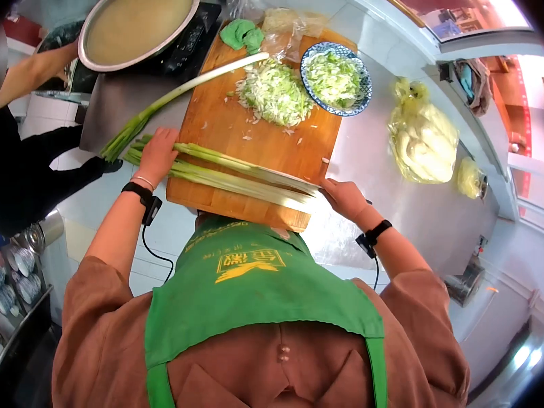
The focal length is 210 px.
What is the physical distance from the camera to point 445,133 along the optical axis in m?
0.578

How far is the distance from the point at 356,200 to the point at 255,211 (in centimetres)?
27.8

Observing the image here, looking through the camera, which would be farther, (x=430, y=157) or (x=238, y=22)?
(x=430, y=157)

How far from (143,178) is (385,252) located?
52.8 centimetres

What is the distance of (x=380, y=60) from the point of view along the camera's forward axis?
1.795 ft

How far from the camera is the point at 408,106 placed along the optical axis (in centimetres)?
59.8

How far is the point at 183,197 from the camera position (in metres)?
0.536

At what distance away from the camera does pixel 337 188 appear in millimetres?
470

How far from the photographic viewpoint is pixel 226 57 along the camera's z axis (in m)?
0.460

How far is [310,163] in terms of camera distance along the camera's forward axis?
1.951 feet

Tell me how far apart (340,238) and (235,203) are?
0.400 m

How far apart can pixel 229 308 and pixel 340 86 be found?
1.896 feet

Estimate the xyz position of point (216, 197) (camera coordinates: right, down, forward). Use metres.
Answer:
(-0.153, -0.018, 0.559)

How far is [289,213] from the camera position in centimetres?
61.6

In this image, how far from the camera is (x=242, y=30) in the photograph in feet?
1.374

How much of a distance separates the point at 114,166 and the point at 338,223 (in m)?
1.328

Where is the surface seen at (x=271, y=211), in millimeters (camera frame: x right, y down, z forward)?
(-1, 22, 600)

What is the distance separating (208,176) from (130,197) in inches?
8.94

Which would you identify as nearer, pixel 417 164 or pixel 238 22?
pixel 238 22

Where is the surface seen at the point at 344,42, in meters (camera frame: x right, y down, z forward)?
(0.243, -0.525, 0.503)
